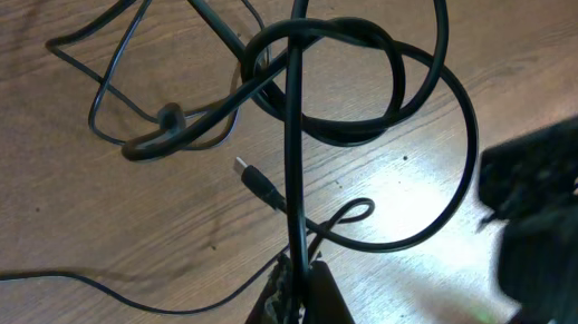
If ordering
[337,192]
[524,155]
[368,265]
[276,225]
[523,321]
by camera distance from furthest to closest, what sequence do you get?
[523,321] → [368,265] → [337,192] → [276,225] → [524,155]

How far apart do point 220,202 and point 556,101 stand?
0.475 meters

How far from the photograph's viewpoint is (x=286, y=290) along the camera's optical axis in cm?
7.6

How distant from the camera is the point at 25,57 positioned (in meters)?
0.236

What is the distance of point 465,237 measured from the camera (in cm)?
42.0

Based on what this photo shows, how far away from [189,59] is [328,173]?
0.154 metres

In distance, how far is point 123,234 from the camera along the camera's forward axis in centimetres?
26.9

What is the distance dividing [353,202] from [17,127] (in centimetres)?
26.7

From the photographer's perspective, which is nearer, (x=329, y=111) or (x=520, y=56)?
(x=329, y=111)

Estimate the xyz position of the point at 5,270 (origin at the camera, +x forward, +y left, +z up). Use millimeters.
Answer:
(242, 182, -69)

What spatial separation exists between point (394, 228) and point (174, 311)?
0.724 ft

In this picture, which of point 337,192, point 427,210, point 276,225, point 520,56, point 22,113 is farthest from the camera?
point 520,56

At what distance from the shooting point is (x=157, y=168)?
0.274 meters

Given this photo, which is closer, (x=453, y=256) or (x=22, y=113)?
(x=22, y=113)

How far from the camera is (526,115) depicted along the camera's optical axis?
449 millimetres

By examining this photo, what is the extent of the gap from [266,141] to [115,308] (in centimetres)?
16.7

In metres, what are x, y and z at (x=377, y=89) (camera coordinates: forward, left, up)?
(0.350, -0.087, 0.071)

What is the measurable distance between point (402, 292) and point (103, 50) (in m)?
0.356

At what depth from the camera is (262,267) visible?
12.44 inches

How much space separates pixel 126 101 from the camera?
10.31 inches

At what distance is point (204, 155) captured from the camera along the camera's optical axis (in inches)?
11.31

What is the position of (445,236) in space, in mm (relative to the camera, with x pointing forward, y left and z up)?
(406, -179, -85)

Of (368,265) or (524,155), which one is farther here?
(368,265)
